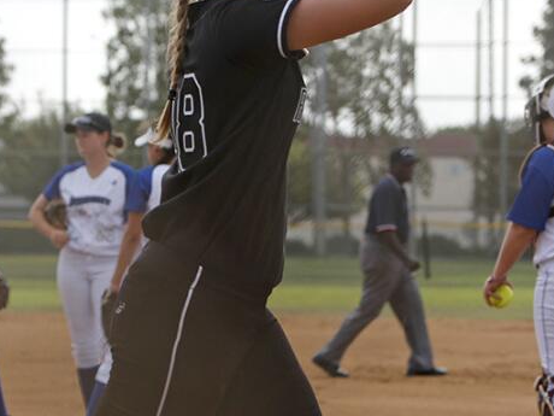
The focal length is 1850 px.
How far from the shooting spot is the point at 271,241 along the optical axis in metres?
4.70

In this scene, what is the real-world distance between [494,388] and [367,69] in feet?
108

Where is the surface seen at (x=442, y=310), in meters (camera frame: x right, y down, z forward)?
(2.62, 1.62, 29.15)

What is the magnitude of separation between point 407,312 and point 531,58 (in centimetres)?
3278

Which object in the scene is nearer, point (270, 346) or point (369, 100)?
point (270, 346)

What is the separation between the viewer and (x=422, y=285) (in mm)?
36626

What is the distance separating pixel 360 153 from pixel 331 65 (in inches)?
95.2

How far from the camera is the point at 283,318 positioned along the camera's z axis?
2665 centimetres

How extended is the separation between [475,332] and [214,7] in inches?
775

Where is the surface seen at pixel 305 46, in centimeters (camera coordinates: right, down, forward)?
(7, -39, 449)

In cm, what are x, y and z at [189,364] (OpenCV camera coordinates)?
(-22, 39, 460)

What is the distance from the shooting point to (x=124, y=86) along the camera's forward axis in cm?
5099

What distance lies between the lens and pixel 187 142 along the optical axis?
15.3 feet

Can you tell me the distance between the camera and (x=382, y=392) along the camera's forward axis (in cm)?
1609

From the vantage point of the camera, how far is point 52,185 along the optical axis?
487 inches

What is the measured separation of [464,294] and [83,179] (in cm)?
2232

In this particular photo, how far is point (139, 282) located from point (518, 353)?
1605 centimetres

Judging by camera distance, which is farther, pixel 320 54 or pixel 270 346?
pixel 320 54

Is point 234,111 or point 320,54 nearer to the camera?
point 234,111

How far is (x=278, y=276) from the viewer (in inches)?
185

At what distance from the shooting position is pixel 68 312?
12.3 metres
